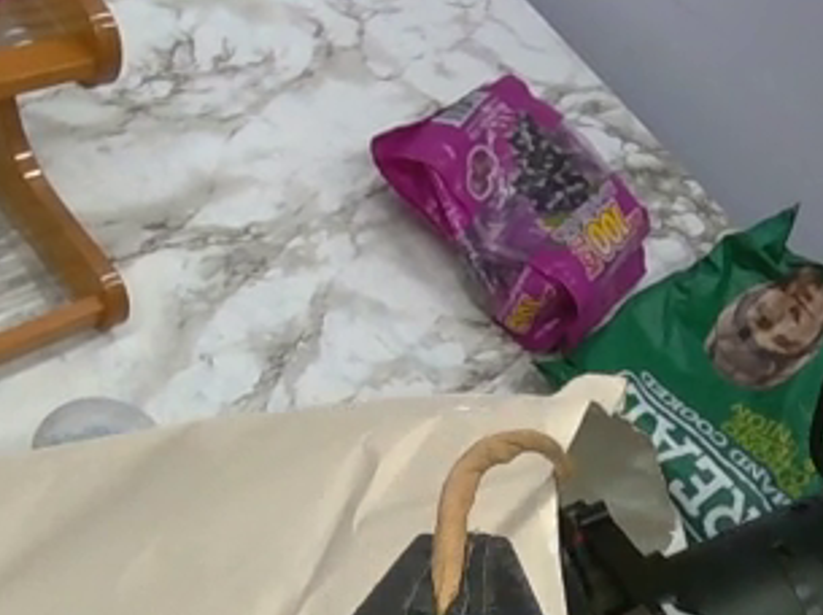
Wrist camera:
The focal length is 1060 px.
is the purple packet at (546, 230) thinner than 0.4 m across
Reply YES or NO. Answer: YES
What's the distance from my viewpoint to the green packet at (727, 346)? Answer in a sentence. Answer: From the look of it, the green packet at (727, 346) is 0.710 m from the camera.
